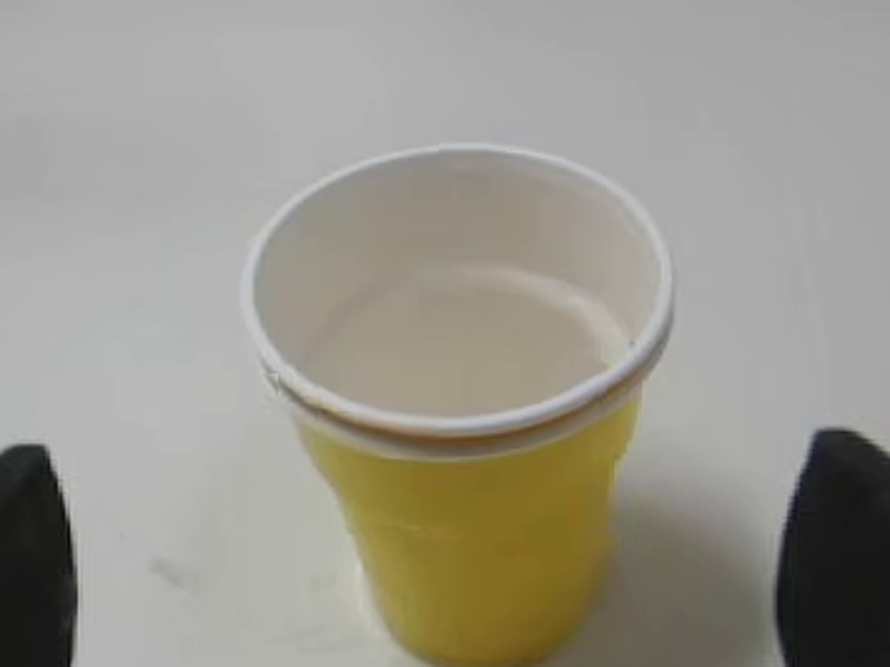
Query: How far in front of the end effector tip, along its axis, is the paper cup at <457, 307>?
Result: about 4.5 inches
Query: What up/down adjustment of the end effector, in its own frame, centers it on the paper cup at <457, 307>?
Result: down by 1.1 inches
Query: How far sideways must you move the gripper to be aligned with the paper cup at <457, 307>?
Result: right by 0.3 inches
